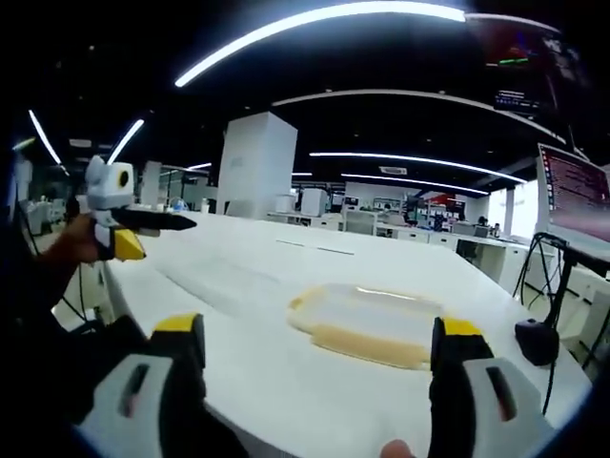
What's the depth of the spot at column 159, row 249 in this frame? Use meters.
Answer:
The depth of the spot at column 159, row 249 is 0.419 m.
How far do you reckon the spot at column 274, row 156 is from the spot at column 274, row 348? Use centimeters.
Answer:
Measured point to point, the spot at column 274, row 156 and the spot at column 274, row 348 are 375.1 cm apart.
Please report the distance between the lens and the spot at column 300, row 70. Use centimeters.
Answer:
The spot at column 300, row 70 is at a depth of 212.2 cm.
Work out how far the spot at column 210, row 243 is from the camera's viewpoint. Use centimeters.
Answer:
The distance from the camera to the spot at column 210, row 243 is 56.9 cm.
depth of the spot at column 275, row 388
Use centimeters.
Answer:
Measured from the camera, the spot at column 275, row 388 is 11.8 cm away.
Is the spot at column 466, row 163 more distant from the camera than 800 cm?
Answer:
no
